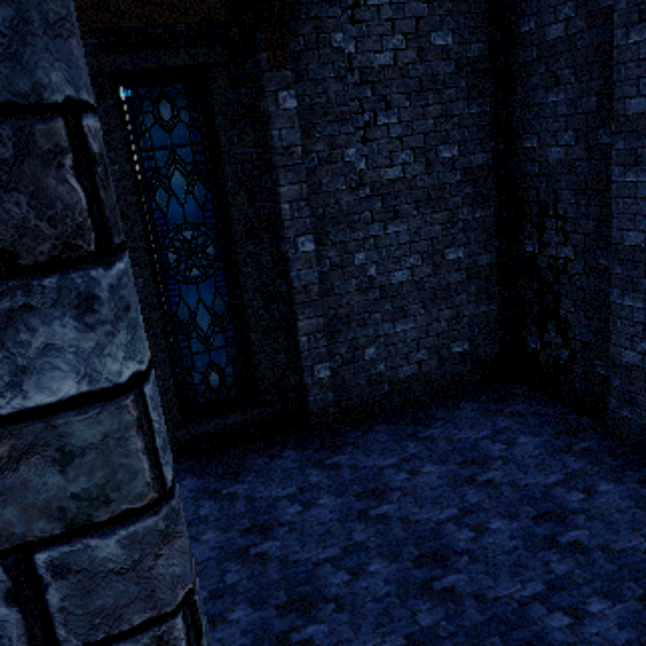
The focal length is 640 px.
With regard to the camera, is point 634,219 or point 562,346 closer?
point 634,219

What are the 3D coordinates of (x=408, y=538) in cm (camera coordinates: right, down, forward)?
(94, 241, 708)

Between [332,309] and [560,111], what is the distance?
414 cm

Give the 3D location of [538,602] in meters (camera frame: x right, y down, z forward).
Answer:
(2.00, 2.61, 5.92)

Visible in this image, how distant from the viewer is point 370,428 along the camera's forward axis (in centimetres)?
991

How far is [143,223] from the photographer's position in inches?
347

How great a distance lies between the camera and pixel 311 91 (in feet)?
29.1

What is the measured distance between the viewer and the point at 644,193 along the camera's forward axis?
7471 millimetres

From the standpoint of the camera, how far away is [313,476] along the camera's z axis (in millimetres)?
8664

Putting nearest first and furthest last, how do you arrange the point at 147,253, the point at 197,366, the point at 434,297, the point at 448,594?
the point at 448,594, the point at 147,253, the point at 197,366, the point at 434,297

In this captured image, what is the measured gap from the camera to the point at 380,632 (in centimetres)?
576

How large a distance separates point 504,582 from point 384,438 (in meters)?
3.51

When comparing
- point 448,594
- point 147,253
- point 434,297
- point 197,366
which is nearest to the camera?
point 448,594

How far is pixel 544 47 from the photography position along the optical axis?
890cm

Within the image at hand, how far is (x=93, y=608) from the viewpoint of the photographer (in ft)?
3.28

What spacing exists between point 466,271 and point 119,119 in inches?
222

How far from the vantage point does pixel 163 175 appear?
28.9 ft

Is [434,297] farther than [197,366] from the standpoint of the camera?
Yes

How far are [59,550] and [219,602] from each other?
6.02 meters

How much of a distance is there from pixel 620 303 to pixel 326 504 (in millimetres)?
4451

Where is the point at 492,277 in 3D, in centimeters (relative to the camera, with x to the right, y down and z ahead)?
(275, -71, 1057)

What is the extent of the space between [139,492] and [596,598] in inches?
239

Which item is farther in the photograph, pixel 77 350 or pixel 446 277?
pixel 446 277
